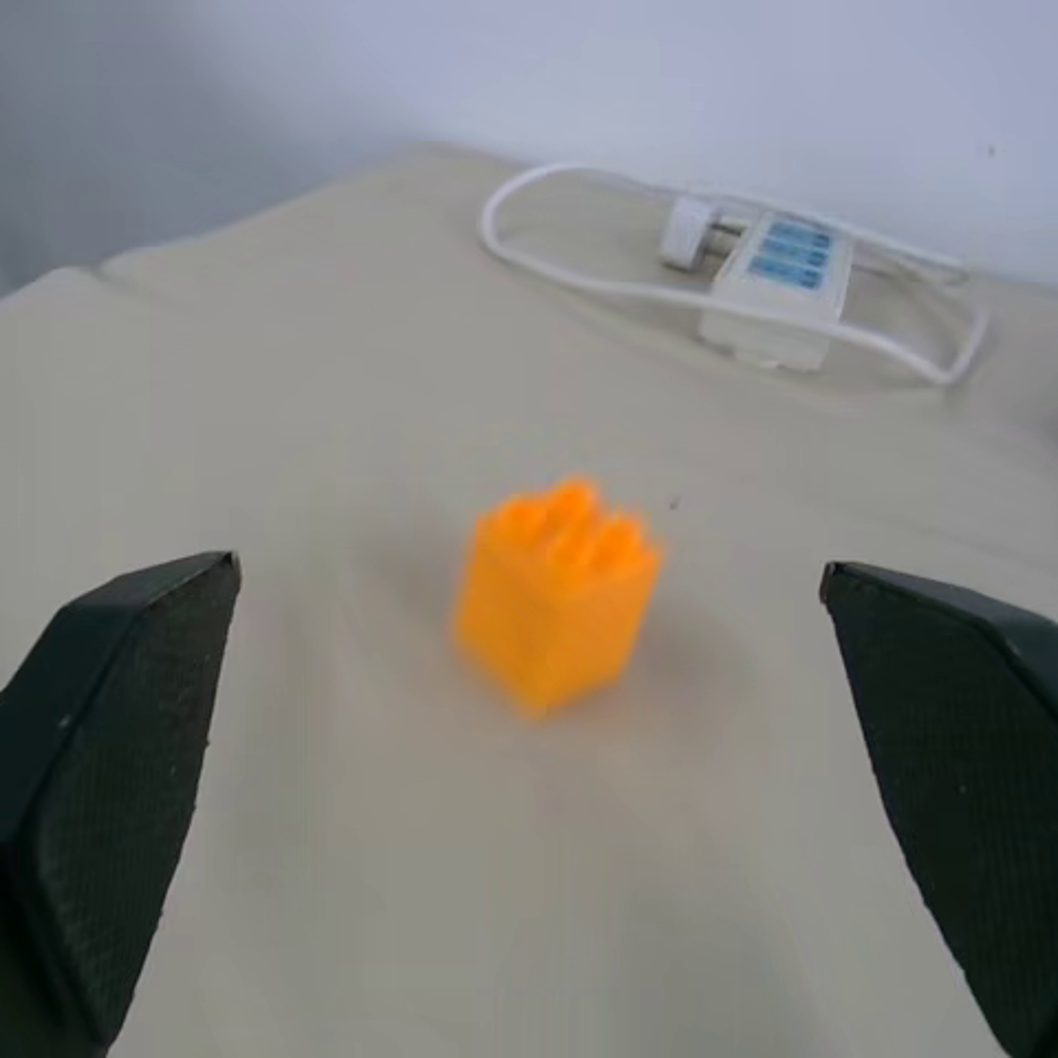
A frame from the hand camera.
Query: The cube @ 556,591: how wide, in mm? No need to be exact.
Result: About 46 millimetres.
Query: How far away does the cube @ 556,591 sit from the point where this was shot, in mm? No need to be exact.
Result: About 203 millimetres.
